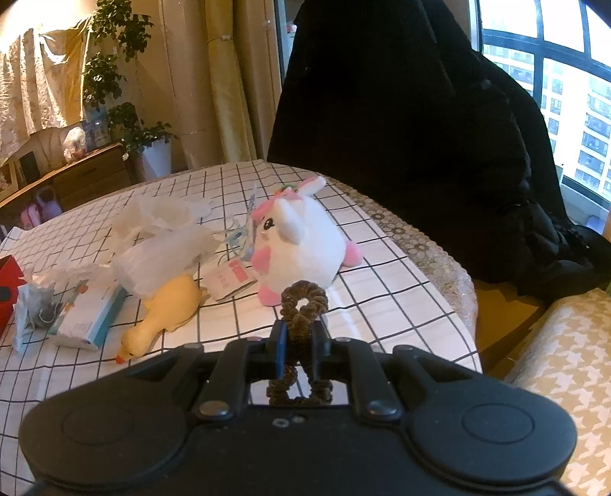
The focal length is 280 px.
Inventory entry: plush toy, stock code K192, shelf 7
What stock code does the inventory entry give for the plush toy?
K192
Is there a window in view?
Yes, there is a window at the upper right.
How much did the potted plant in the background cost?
The photo can't show what the plant cost.
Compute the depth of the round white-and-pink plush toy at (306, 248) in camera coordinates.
That's 9.4 inches.
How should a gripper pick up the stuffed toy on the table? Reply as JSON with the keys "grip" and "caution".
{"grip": "close gently around the soft body", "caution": "avoid pulling on the ears or other small sewn-on parts"}
